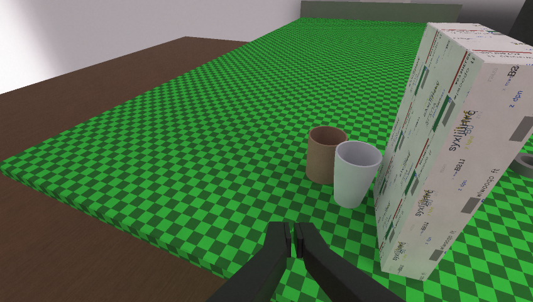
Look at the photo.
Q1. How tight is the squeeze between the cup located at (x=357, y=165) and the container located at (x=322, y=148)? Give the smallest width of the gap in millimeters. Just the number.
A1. 7

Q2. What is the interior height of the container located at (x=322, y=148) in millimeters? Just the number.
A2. 77

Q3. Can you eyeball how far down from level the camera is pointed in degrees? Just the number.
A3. 36

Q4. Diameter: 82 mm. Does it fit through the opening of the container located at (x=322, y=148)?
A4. no

